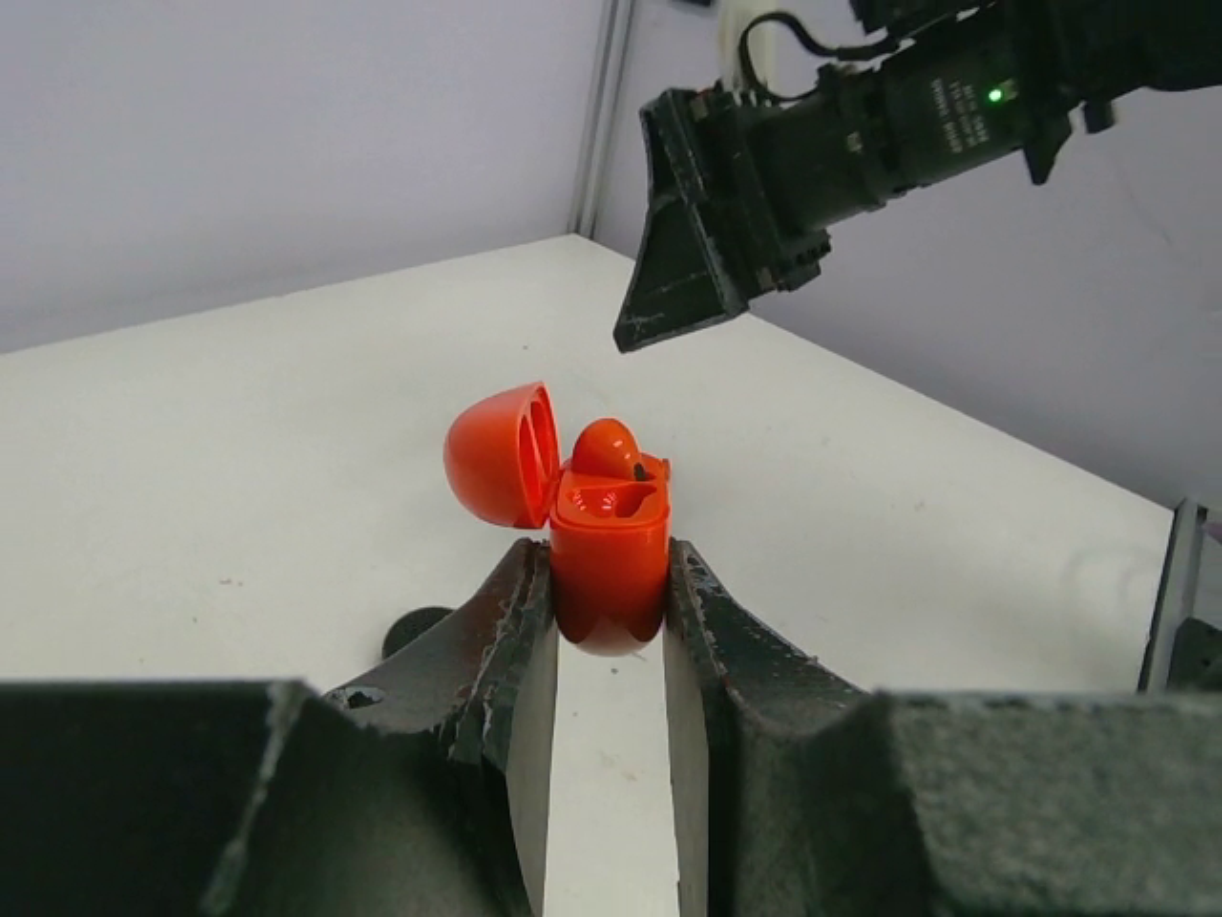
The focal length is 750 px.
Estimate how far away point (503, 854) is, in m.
0.081
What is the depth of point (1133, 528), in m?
0.608
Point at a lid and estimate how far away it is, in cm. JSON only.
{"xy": [503, 447], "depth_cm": 12.2}
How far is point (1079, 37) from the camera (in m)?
0.264
